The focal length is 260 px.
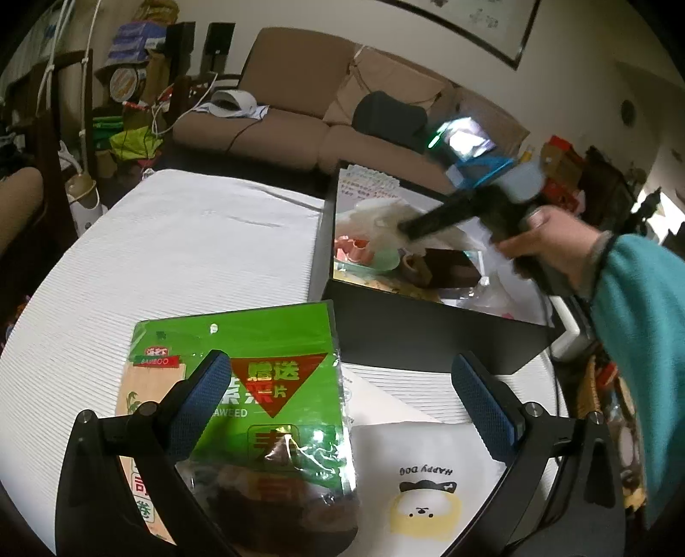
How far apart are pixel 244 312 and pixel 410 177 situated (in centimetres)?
90.5

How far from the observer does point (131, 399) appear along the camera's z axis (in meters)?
0.162

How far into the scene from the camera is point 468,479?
0.183 meters

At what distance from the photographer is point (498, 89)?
3.969 feet

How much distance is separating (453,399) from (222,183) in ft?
1.693

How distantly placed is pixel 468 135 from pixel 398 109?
1163 millimetres

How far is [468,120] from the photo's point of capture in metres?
0.205

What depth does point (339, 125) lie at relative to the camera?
1.146 meters

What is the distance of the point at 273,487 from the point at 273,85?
5.124ft

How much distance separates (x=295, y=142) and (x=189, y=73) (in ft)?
4.026

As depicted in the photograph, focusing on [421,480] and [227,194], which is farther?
[227,194]

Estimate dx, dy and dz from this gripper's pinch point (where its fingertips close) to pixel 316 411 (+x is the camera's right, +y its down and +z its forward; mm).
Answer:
(-17, 66, 47)

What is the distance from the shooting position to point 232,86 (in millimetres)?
1135

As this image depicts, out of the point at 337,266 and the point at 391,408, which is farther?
the point at 337,266

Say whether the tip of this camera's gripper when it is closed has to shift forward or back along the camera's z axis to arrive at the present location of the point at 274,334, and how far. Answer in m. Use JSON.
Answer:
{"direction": "forward", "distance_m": 0.083}

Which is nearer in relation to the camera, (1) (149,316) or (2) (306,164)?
(1) (149,316)

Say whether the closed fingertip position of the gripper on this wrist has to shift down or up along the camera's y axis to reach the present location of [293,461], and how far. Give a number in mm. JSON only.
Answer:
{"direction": "down", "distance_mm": 93}

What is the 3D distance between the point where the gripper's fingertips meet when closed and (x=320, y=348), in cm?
8.7

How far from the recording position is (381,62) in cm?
102.1

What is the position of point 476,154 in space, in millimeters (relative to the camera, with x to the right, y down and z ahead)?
(117, -105, 187)

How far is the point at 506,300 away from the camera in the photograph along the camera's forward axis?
1.002ft

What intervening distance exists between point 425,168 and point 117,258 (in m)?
1.116

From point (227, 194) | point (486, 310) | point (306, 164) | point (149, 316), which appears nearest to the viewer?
point (149, 316)

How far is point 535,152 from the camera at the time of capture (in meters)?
1.461

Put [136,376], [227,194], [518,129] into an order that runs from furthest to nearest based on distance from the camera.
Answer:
[518,129] → [227,194] → [136,376]

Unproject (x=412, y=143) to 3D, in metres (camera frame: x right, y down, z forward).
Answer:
(0.362, -0.662, 1.163)

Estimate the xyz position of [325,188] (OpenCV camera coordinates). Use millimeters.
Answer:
(-56, -332, 965)
